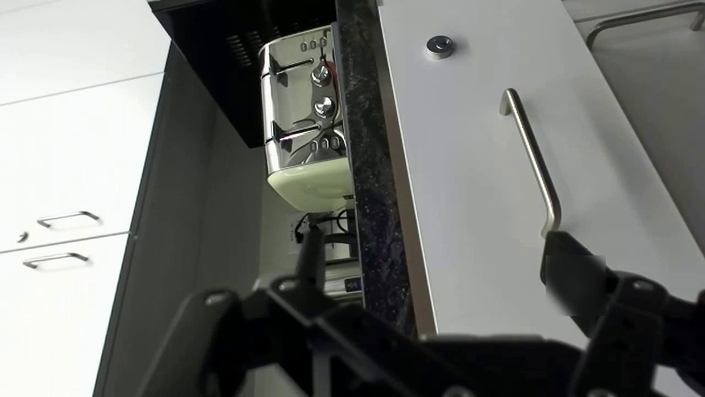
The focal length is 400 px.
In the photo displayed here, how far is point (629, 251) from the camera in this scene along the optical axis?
25.0cm

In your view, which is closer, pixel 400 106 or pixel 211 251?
pixel 400 106

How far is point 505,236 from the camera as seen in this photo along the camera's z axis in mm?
267

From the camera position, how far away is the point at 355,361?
8.3 cm

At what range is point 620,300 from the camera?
4.15 inches

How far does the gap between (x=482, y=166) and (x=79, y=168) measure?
86.5cm

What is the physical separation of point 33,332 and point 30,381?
3.18 inches

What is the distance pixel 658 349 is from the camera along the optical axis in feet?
0.279

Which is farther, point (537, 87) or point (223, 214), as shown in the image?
point (223, 214)

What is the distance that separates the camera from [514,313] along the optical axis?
0.242 m

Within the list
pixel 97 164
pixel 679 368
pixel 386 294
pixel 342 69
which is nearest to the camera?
pixel 679 368

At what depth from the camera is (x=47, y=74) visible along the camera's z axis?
40.38 inches

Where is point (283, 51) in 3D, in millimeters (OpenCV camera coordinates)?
(-125, -254, 696)

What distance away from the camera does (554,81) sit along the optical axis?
0.322m

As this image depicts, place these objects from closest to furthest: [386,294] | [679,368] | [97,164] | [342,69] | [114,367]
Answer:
[679,368]
[386,294]
[342,69]
[114,367]
[97,164]

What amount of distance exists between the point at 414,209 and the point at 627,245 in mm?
134

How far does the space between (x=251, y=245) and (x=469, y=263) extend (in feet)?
2.794

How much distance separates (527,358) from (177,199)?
0.957m

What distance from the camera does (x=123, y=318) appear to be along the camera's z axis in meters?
0.685

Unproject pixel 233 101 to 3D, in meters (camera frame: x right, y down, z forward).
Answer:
(-0.291, -0.233, 0.959)

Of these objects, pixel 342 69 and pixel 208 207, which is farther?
pixel 208 207

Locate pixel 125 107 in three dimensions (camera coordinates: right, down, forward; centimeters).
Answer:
(-52.0, -20.7, 91.0)

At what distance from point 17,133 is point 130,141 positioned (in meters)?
0.316
